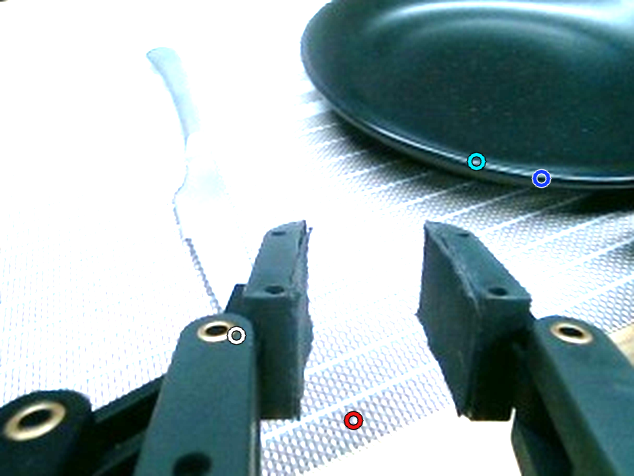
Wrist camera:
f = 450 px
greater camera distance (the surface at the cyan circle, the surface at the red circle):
the surface at the cyan circle
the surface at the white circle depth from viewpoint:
68 mm
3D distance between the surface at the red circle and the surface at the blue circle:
98 mm
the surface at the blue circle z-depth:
149 mm
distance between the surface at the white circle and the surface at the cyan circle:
116 mm
